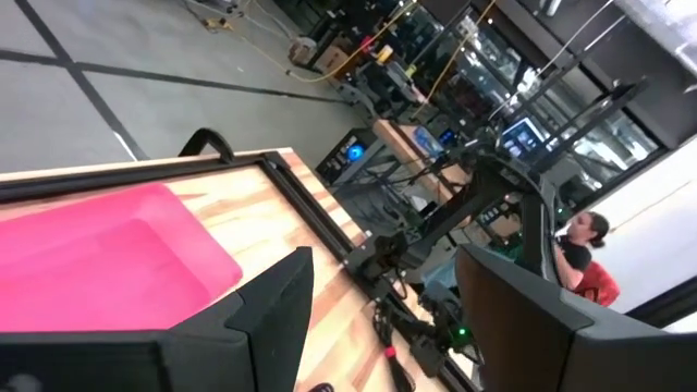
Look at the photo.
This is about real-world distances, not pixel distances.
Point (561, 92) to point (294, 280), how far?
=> 523cm
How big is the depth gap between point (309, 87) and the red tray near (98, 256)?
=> 389cm
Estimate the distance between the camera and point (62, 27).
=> 198cm
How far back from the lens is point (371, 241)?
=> 89cm
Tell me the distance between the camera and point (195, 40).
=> 304cm
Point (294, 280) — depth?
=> 8cm
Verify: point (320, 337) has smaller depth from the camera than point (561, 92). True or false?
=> true
